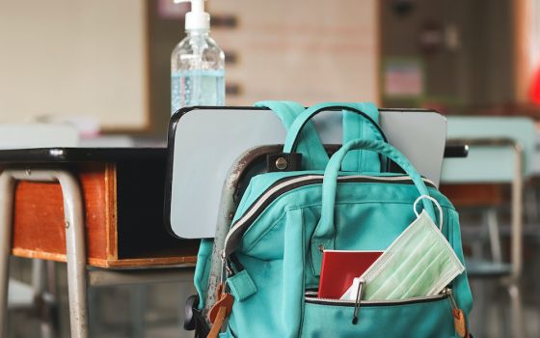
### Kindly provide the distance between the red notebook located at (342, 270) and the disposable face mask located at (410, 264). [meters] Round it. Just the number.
0.1

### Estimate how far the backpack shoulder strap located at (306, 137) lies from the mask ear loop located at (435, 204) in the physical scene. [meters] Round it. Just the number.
0.2

